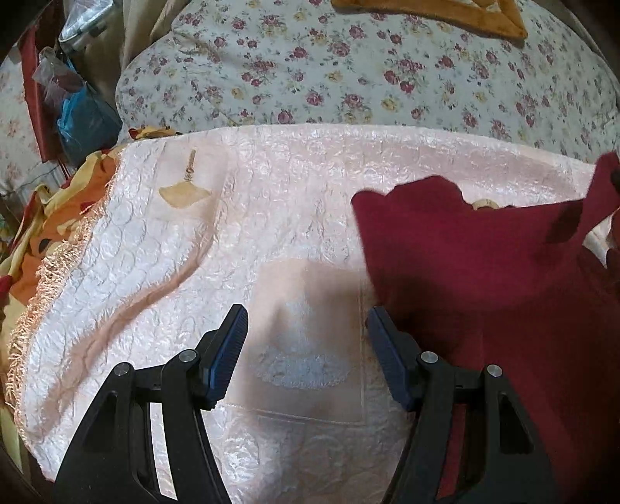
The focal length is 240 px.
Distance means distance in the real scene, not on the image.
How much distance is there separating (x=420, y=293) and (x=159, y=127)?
0.55 m

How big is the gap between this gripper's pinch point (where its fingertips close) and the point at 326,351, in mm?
41

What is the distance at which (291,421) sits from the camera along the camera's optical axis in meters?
0.12

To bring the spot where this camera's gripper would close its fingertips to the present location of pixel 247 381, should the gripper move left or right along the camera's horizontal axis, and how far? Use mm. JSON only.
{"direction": "left", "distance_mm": 40}

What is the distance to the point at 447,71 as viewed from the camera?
0.835 ft

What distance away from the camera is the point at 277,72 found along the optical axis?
1.072 ft

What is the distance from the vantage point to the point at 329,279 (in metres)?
0.20

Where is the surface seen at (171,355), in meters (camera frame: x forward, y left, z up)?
(0.167, 0.116, -0.087)

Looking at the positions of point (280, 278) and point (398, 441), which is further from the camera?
point (280, 278)

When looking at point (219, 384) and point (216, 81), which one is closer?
point (219, 384)

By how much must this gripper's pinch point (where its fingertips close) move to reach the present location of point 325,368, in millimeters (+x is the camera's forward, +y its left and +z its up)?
(15, -12, -40)

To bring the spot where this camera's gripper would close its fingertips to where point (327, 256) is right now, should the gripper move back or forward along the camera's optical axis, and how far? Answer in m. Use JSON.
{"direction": "forward", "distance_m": 0.092}

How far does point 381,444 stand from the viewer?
104 millimetres

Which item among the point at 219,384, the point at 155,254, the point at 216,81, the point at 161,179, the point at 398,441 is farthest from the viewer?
the point at 216,81

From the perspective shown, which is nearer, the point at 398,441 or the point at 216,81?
the point at 398,441

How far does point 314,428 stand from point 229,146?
0.35m

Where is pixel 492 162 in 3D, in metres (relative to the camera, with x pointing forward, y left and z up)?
(0.260, -0.279, 0.139)

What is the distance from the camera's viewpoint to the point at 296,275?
0.21m

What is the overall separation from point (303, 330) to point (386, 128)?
0.28 m

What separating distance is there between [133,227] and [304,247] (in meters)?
0.21

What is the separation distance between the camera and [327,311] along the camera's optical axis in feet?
0.58

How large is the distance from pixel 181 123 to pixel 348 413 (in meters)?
0.51

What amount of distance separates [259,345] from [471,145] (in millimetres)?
365

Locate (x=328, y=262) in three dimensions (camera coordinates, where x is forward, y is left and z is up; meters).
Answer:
(0.218, -0.019, -0.007)

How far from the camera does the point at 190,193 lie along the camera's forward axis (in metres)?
0.27

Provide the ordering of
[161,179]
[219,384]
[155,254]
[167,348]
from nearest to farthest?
[219,384]
[167,348]
[155,254]
[161,179]

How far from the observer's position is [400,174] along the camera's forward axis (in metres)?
0.30
